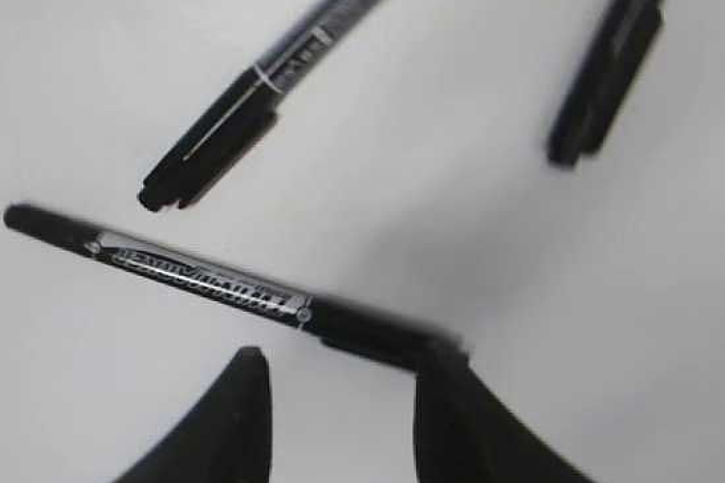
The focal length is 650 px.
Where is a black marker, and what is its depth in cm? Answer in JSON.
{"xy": [350, 328], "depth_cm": 18.7}
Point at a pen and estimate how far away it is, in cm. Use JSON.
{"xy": [632, 23], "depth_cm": 15.1}
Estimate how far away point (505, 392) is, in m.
0.199
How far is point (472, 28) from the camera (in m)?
0.162
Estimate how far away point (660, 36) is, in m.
0.159
